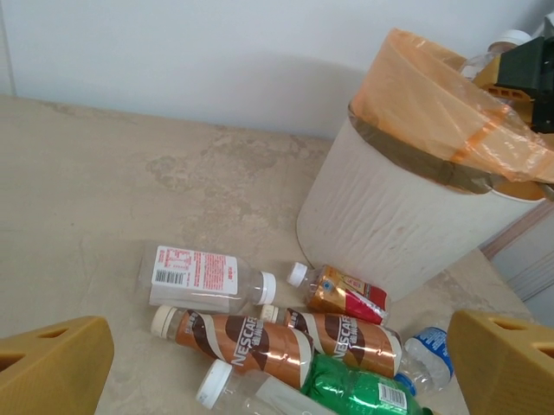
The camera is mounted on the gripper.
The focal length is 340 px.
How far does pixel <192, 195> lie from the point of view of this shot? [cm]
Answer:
51.8 cm.
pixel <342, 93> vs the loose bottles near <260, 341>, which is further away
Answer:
Pixel <342, 93>.
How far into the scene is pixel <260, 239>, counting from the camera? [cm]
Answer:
50.4 cm.
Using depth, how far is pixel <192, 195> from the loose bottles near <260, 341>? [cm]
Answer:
26.4 cm.
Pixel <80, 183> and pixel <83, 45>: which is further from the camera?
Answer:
Pixel <83, 45>.
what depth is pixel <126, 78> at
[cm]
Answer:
58.5 cm.
